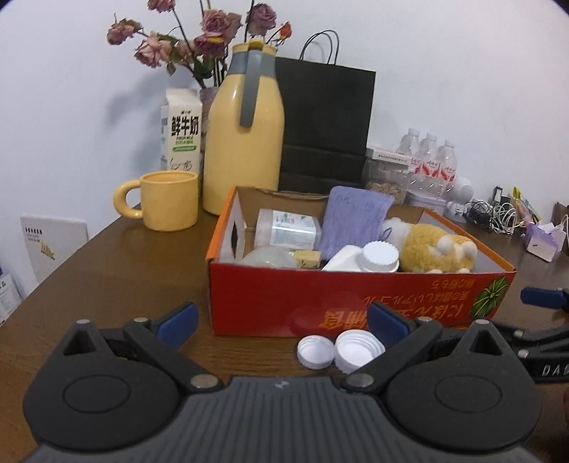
Input: Which of pixel (x=204, y=220) and pixel (x=303, y=331) is at the greater distance from the camera? Reply in plain English.
Output: Looks like pixel (x=204, y=220).
Input: Say whether pixel (x=205, y=321) is located less than 400 mm from the camera that shot this. Reply YES or NO.
Output: YES
Input: Camera distance of pixel (x=286, y=334) (mm)? No need to be exact. Reply in plain English.
Output: Approximately 206 mm.
Input: Does the gap between the lens and pixel (x=195, y=333) exceed 370 mm? Reply YES or NO.
Output: NO
Input: What depth would a depth sensor at the camera report for pixel (x=85, y=370) (mm)? No need to be exact. Reply in plain English.
Output: About 50 mm from the camera.
Input: Is pixel (x=287, y=311) in excess of 400 mm from the lens? Reply YES or NO.
Output: NO
